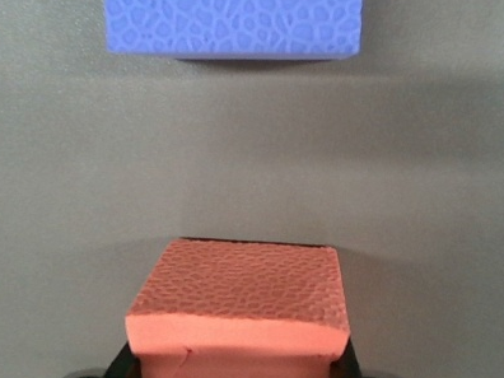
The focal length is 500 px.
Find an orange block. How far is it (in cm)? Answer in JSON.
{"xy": [238, 323], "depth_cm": 13.3}
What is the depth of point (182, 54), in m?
0.12
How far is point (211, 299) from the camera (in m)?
0.14
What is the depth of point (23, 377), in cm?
20.5
